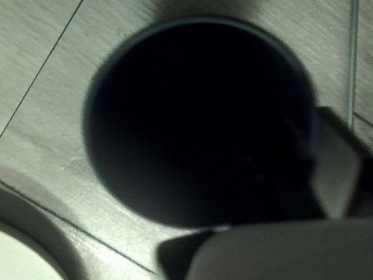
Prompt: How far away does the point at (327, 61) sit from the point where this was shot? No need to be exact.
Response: Around 0.28 m

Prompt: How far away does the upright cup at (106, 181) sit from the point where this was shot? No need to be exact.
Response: Around 0.15 m

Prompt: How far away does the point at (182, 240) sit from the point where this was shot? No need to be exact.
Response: Around 0.11 m

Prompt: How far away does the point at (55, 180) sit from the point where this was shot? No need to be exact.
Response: Around 0.31 m

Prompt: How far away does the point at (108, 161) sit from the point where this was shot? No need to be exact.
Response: Around 0.16 m

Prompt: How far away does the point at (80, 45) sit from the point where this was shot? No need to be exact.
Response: Around 0.27 m

